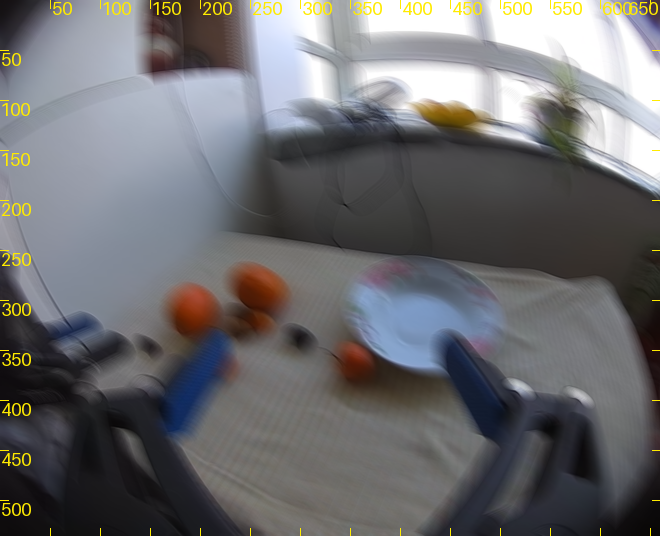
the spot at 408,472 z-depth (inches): 6
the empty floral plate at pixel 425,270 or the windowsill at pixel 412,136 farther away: windowsill
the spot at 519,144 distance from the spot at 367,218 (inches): 16
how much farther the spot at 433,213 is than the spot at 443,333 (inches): 11
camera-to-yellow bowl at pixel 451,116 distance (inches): 17
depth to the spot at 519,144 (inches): 15
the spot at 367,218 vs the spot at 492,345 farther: spot at 367,218
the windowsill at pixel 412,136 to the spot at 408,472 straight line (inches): 22
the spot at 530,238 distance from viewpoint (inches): 18
